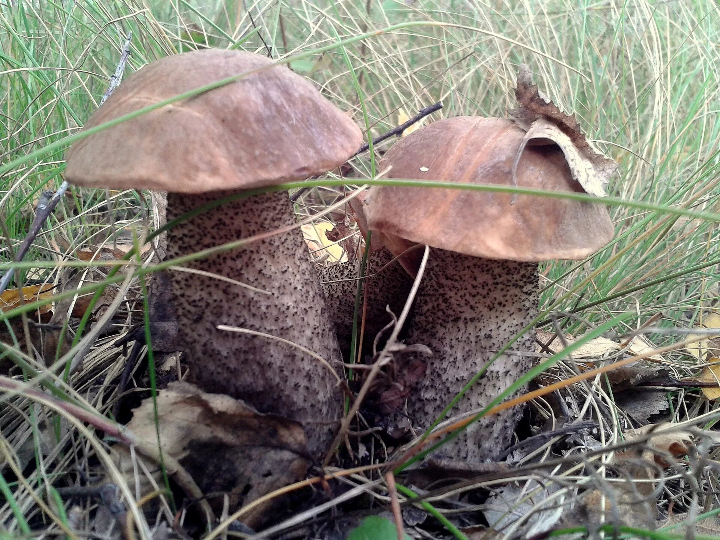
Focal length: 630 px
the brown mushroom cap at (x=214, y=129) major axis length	0.079 m
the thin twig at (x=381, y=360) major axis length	0.074 m
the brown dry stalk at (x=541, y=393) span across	0.002 m
